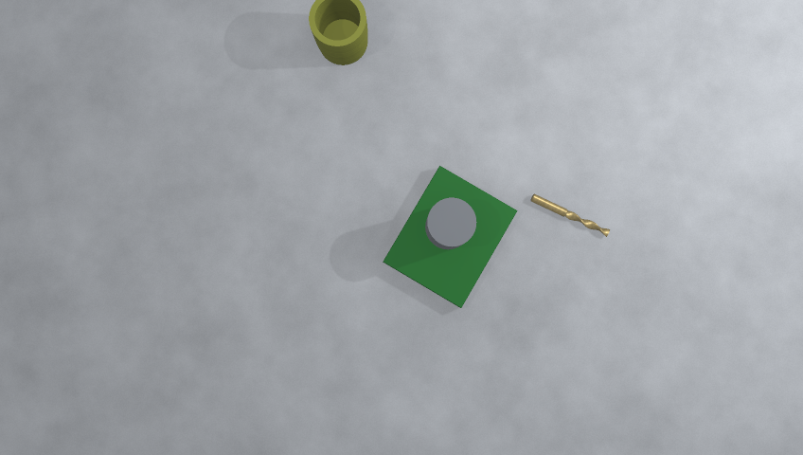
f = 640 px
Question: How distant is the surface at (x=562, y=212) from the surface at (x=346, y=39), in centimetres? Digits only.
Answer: 20.6

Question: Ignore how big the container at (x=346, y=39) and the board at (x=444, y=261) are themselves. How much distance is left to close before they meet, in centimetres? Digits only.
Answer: 10.6

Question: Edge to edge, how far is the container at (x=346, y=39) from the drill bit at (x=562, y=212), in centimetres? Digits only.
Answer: 17.2

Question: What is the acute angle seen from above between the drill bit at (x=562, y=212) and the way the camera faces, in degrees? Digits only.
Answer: 64

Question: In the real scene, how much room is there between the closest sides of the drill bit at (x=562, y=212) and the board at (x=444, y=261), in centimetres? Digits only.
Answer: 1.4

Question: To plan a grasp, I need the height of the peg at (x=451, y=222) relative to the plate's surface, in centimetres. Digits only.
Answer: 3.9

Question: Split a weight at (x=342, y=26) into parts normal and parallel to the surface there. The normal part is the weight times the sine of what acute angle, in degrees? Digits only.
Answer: 90

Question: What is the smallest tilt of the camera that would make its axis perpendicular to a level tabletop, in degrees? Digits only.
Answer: 5

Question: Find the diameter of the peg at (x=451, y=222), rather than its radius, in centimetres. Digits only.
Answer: 3.4

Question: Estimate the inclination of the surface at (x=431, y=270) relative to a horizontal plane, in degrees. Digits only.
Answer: 0

